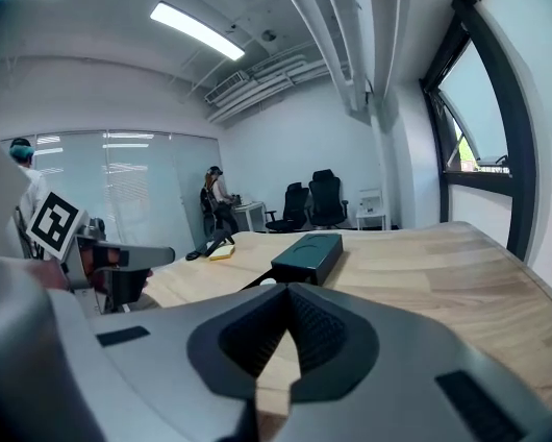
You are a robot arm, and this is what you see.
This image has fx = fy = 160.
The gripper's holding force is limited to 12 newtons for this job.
Can you tell if the point at (x=349, y=270) is closer to the camera than the point at (x=250, y=185)? Reply YES or NO.
=> YES.
Give me the depth of the box @ (x=309, y=255). I need it in m.
=> 0.45
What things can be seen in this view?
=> A gripper, a wooden table with a dark green box and a yellow item on it, a black-and-white square marker, office chairs, people, a window and ceiling pipes are in view.
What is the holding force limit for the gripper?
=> The holding force limit is 12 newtons.
I need the actual distance from the box @ (x=309, y=255) to the point at (x=349, y=270), not the on-screen one. I need it in m.
=> 0.13
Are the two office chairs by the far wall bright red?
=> No, they are black.
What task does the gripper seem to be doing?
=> It seems to be reaching toward the items on the table, perhaps to pick one up.
